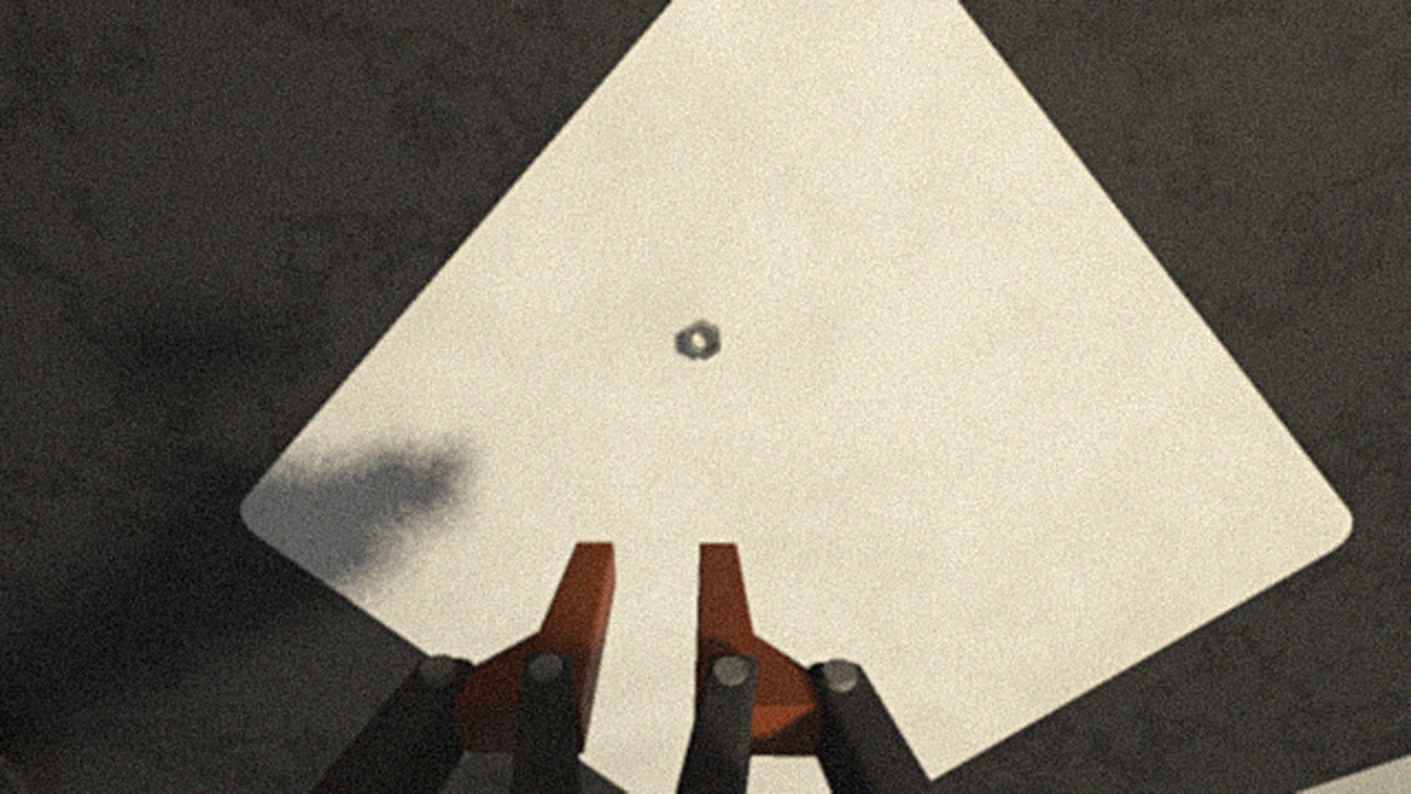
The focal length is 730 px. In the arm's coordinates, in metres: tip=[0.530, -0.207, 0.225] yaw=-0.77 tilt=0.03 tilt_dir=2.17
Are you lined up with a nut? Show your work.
Nut: at (699, 349)
Where the gripper would land: (698, 306)
Error right in the picture ≈ 0.000 m
Error up in the picture ≈ -0.016 m
Picture right, in the arm's axes = (cos(yaw), sin(yaw)) = (cos(-0.77), sin(-0.77)) = (0.718, -0.696)
Picture up, in the arm's axes = (-sin(yaw), cos(yaw)) = (0.696, 0.718)
Move = error right * picture right + error up * picture up = 0.000 * (0.718, -0.696) + (-0.016) * (0.696, 0.718) = (-0.011, -0.011) m
Goal = tip + move = (0.530, -0.207) + (-0.011, -0.011) = (0.519, -0.218) m
Length of the move = sqrt((-0.011)^2 + (-0.011)^2) = 0.016 m
Lined up (within 0.02 m)? 0.016 < 0.02, so yes
